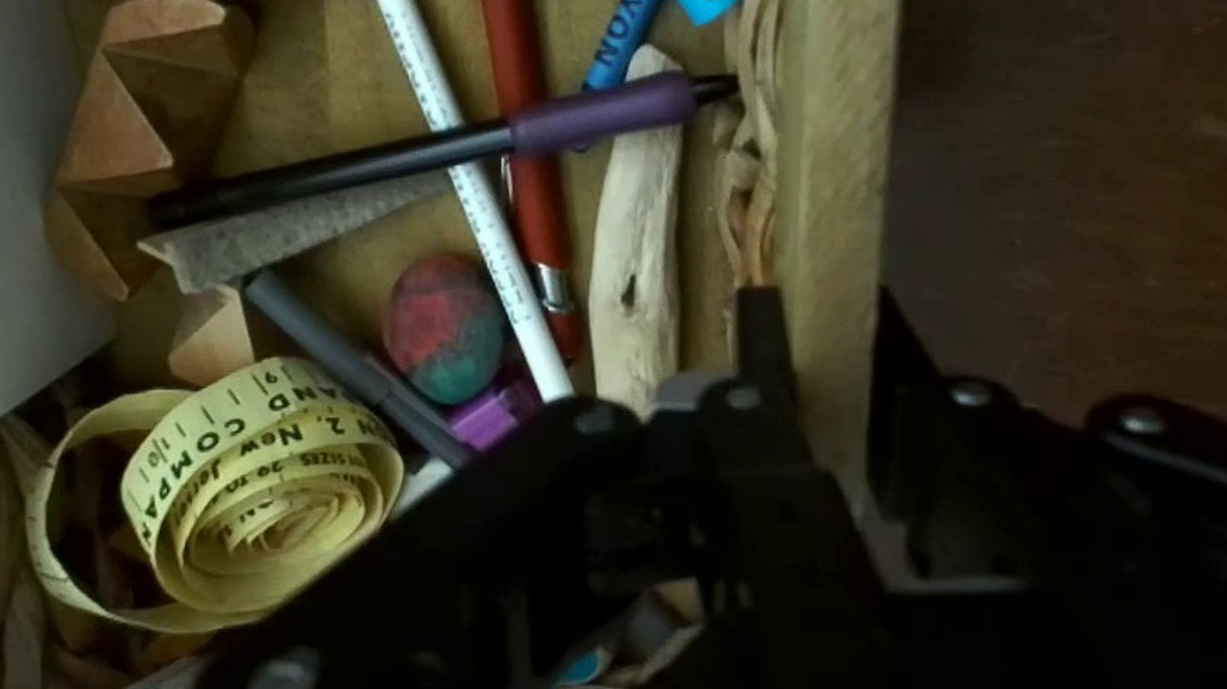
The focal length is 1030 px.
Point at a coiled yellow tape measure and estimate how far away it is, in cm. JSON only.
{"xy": [262, 478], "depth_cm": 20.4}
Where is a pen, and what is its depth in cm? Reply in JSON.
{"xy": [560, 125], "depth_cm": 20.8}
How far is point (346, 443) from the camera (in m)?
0.213
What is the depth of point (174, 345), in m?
0.230
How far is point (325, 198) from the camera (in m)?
0.222
